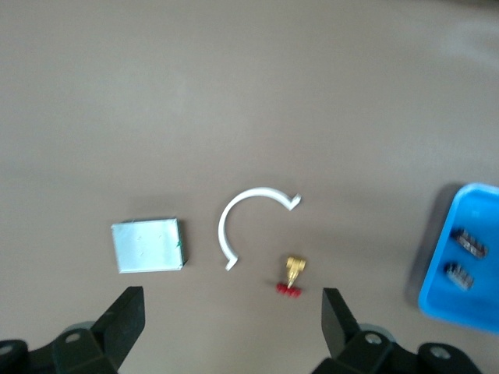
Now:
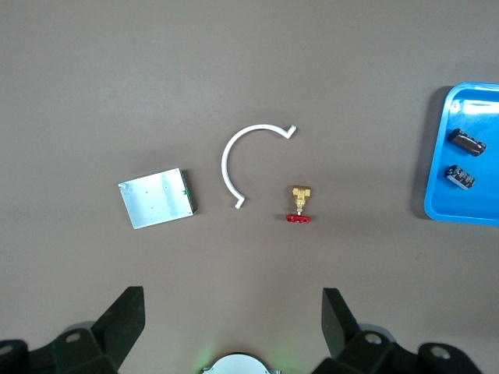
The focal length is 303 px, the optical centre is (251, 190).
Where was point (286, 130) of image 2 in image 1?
[290, 199]
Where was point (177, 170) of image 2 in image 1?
[174, 221]
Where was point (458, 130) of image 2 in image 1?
[463, 229]
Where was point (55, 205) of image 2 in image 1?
[44, 232]
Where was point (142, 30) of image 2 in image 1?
[163, 78]
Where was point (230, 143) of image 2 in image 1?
[232, 203]
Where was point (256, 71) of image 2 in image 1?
[270, 136]
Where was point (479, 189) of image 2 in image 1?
[478, 291]
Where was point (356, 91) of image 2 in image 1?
[367, 172]
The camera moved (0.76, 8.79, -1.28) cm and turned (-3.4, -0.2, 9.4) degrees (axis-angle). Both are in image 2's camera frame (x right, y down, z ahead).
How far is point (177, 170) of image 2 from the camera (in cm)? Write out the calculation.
Match in image 1: (174, 221)
Lens distortion: small
Without the rotation = (174, 221) rotated by (3.4, 0.2, -9.4) degrees = (180, 215)
Shift in y = 215 - 170 = 45 px
Pixels from centre = 215 - 190 = 25 px
Depth = (focal length · move down - pixels from centre · move ahead) / shift = (303 · 8.79 - 25 · (-1.28)) / 45 = (2663.37 - (-32)) / 45 = 2695.37 / 45 = 59.9 cm
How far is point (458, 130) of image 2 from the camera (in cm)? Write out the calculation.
Match in image 1: (463, 229)
Lens distortion: small
Without the rotation = (463, 229) rotated by (3.4, 0.2, -9.4) degrees = (466, 176)
Shift in y = 176 - 130 = 46 px
Pixels from centre = 176 - 190 = -14 px
Depth = (focal length · move down - pixels from centre · move ahead) / shift = (303 · 8.79 - (-14) · (-1.28)) / 46 = (2663.37 - 17.92) / 46 = 2645.45 / 46 = 57.5 cm
